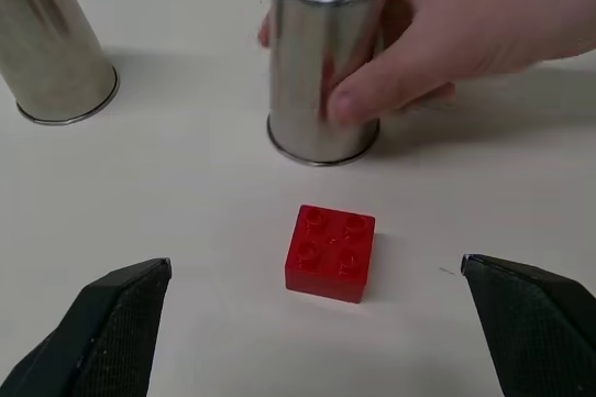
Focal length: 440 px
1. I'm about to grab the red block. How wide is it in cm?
3.3 centimetres.
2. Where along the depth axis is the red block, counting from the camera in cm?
17.4 centimetres.
